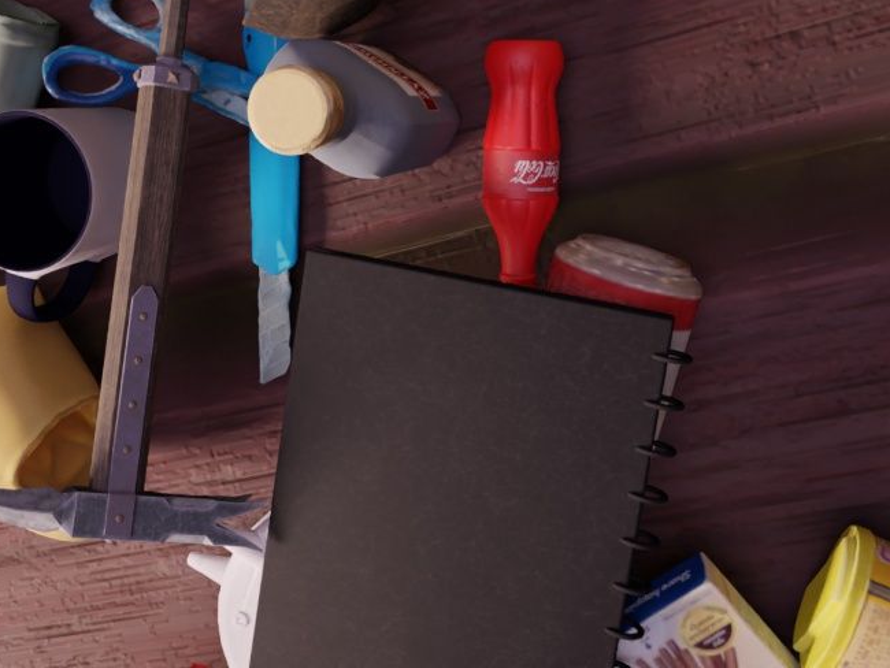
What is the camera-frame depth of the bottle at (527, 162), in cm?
59.4
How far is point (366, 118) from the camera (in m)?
0.53
